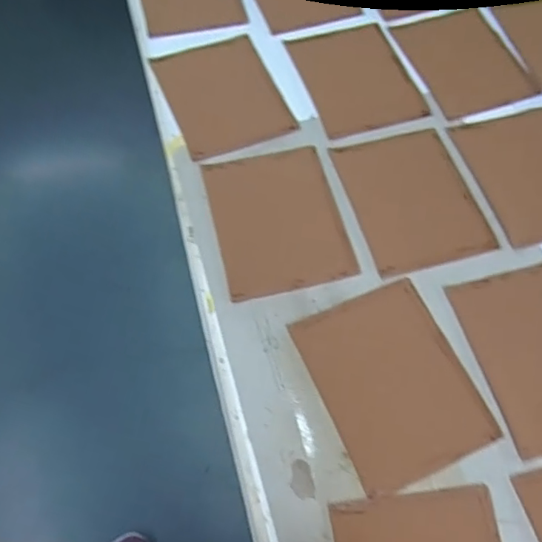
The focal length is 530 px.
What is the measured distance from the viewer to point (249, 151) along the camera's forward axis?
0.65 meters

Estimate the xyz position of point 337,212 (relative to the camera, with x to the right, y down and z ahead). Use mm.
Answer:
(75, -66, 601)

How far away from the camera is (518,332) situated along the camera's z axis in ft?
1.78

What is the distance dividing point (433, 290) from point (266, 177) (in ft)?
0.74

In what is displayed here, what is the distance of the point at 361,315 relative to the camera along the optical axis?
560mm

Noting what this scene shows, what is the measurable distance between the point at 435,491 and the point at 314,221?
11.67 inches

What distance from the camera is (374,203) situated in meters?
0.61

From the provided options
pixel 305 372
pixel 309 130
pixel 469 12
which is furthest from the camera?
pixel 469 12

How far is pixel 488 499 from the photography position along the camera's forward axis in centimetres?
47.5

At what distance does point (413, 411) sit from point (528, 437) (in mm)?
105

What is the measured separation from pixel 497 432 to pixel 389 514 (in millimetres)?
129

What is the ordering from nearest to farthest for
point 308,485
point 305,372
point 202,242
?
point 308,485 → point 305,372 → point 202,242

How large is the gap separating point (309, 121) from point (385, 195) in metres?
0.15

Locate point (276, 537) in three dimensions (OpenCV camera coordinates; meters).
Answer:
(0.005, 0.231, 0.461)

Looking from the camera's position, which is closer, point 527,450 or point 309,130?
point 527,450

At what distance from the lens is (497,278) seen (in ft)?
1.88

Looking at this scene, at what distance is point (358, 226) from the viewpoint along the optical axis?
0.60 m

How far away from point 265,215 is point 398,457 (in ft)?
0.93

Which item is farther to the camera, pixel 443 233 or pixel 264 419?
pixel 443 233

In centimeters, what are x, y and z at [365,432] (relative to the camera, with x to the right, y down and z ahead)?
(9.3, 16.0, 52.7)

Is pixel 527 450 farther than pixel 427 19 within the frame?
No

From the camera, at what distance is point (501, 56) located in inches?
29.15

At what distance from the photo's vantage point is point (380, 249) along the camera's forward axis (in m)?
0.59
